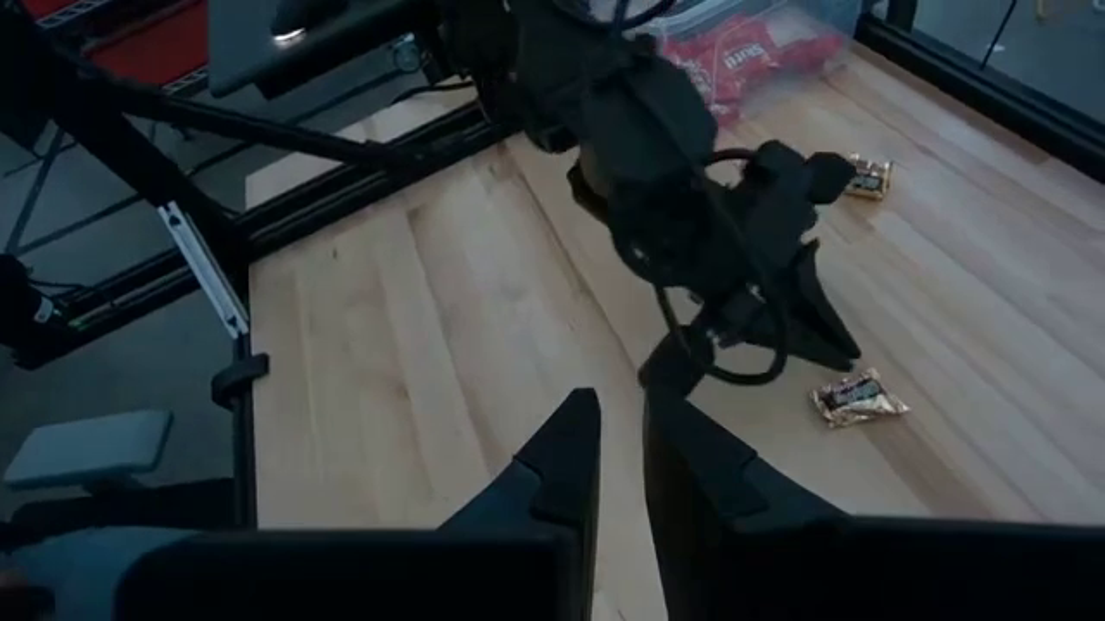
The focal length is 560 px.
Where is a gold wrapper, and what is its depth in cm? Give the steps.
Position in the image: (853, 402)
Opposite edges: (822, 415), (886, 391)
Span in pixels = sqrt((886 - 822)**2 + (415 - 391)**2) = 68 px
True span ~ 4.9 cm
Distance from the camera = focal length * true span / span in pixels = 560 * 4.9 / 68 = 40.4 cm
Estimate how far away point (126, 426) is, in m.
0.821
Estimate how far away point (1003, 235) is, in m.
0.428
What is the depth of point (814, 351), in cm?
34.7
